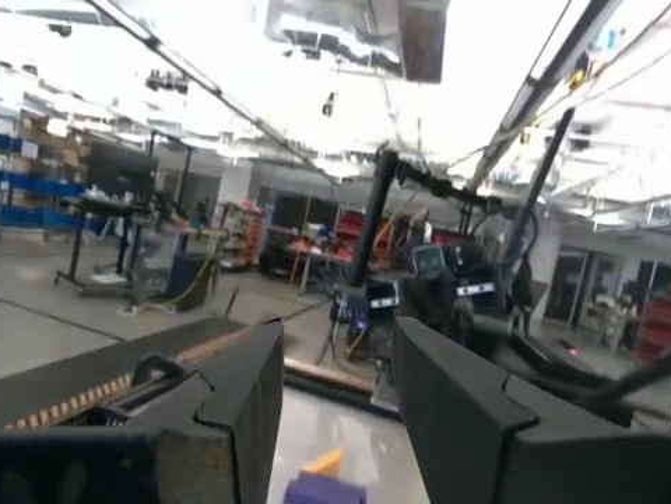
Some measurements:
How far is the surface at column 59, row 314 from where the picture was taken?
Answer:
358.9 cm from the camera.
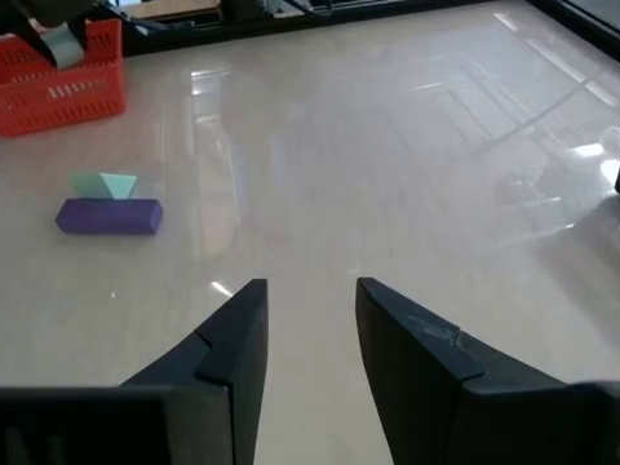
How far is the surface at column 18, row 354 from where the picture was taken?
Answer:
24.4 cm from the camera.
